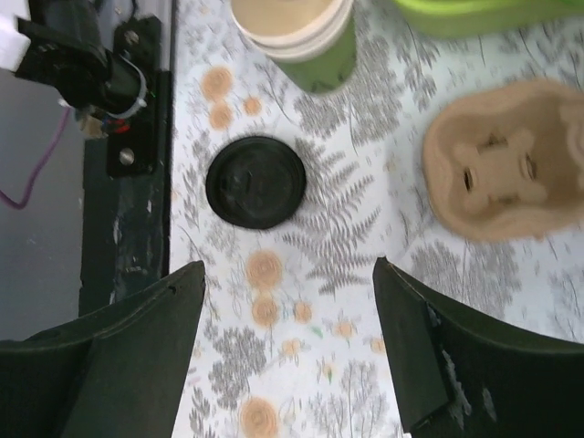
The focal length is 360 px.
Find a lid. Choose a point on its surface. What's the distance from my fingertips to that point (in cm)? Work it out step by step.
Where the fingertips would meet: pixel (289, 269), depth ≈ 14.9 cm
Lid: pixel (256, 177), depth ≈ 34.7 cm
Ahead = object depth - fingertip depth = 34.7 - 14.9 = 19.8 cm
Right of the fingertips ≈ -3.3 cm
Down from the fingertips ≈ -6.3 cm
Straight-line distance = √(ahead² + right² + down²) = √(19.8² + (-3.3)² + (-6.3)²) = 21.0 cm
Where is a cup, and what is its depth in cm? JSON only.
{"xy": [307, 36], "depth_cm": 23.8}
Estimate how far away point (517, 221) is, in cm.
23.4
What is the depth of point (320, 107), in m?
0.360
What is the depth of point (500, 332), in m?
0.077
